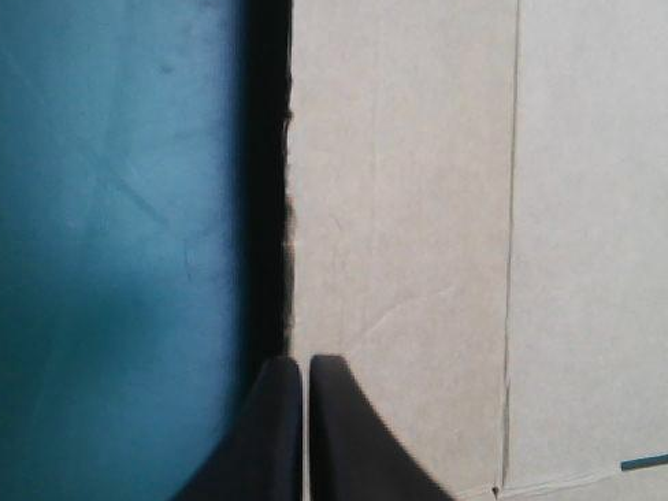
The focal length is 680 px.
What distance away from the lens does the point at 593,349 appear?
268 millimetres

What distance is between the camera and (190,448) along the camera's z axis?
202 mm

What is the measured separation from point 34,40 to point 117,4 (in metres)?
0.025

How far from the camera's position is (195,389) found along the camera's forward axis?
0.202m

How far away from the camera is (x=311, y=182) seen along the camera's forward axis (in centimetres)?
21.2

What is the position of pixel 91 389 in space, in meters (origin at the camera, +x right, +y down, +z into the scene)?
(-0.068, 0.039, 0.189)

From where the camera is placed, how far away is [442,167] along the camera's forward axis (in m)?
0.233

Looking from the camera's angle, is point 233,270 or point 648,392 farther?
point 648,392

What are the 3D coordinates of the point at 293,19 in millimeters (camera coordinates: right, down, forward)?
(-12, -71, 206)

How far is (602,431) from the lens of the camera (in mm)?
273

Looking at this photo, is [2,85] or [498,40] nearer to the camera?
[2,85]

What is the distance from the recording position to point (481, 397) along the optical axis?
0.246 metres

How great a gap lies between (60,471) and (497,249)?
0.158m

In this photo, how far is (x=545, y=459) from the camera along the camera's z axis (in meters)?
0.261

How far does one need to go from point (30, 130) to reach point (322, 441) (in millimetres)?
129

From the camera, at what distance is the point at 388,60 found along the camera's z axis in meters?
0.221

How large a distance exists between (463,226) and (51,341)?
0.138m

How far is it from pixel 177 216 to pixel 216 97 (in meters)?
0.037

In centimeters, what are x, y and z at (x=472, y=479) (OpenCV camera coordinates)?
(4.9, 8.1, 24.7)

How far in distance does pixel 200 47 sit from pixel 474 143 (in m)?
0.100
